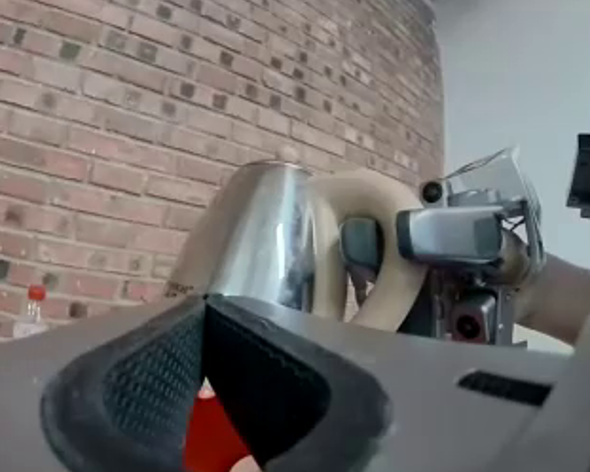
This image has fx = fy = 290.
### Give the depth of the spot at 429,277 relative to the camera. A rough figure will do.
About 0.18 m

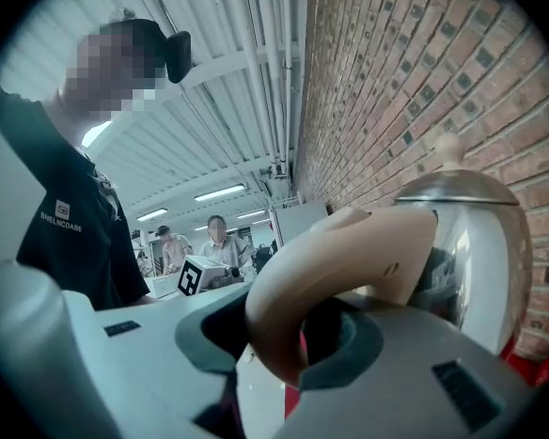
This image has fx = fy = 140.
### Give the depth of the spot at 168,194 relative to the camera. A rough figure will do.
About 2.82 m

